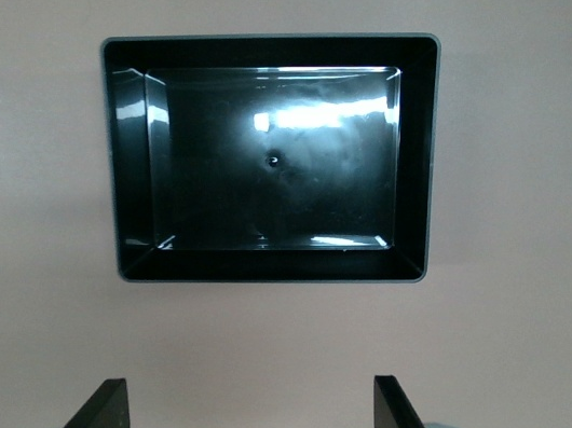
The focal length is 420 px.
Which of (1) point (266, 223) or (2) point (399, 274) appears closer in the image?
(2) point (399, 274)

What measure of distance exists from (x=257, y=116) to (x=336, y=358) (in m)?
0.326

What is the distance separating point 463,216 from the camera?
517 mm

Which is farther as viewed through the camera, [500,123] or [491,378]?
[491,378]

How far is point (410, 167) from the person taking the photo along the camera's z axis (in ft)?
1.549

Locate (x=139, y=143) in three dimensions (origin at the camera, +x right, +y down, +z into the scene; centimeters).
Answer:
(-17.0, -8.1, 48.7)

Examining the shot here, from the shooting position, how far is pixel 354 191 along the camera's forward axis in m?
0.517

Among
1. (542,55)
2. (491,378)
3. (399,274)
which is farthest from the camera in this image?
(491,378)

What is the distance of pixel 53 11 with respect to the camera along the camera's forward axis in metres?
0.488

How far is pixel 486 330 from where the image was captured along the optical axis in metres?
0.538

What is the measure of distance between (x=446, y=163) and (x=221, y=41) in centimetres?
29.4

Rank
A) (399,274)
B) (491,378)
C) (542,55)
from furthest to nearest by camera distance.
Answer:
(491,378)
(542,55)
(399,274)

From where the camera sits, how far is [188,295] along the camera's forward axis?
538 millimetres

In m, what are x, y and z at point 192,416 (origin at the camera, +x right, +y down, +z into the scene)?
(-0.129, 0.281, 0.561)

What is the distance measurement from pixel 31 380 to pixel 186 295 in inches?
9.99

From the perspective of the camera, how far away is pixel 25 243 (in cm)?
52.9

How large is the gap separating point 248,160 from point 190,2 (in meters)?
0.191

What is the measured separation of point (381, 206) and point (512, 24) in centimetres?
25.1

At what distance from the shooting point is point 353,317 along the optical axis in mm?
538

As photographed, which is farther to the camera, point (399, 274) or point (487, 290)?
point (487, 290)

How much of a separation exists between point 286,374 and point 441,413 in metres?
0.219

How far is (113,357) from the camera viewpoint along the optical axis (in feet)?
1.807

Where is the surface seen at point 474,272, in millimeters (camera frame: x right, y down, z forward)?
(238, 74, 527)
